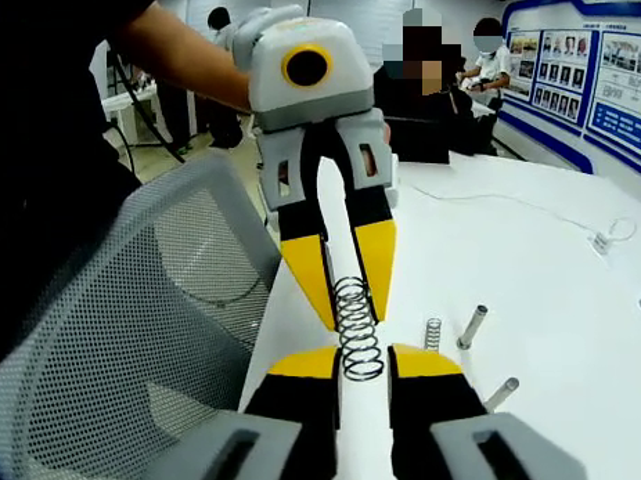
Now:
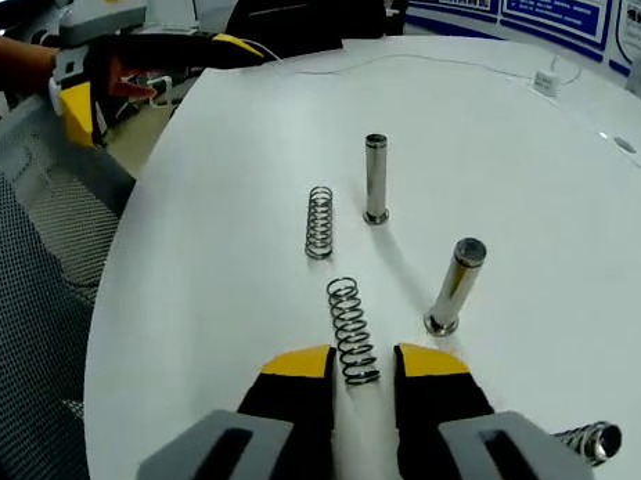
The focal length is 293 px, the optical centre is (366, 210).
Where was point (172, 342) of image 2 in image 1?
hidden
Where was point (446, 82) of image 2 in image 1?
[527, 231]
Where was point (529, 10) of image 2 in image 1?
[612, 129]
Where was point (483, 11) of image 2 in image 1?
[570, 123]
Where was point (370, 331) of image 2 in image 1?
hidden
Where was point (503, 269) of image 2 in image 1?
[524, 389]
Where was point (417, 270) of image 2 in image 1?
[479, 380]
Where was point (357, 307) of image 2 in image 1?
hidden
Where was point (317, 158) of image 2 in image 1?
[431, 289]
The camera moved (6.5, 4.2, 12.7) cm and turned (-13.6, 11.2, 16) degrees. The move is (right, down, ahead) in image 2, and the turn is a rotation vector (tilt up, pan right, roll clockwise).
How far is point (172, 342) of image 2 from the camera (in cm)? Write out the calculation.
Match in image 1: hidden, so can't triangulate
Depth ≈ 12.1 cm
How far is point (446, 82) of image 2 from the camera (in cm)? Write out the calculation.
Match in image 1: (527, 231)
Lens distortion: too large to triangulate
Depth ≈ 40.4 cm
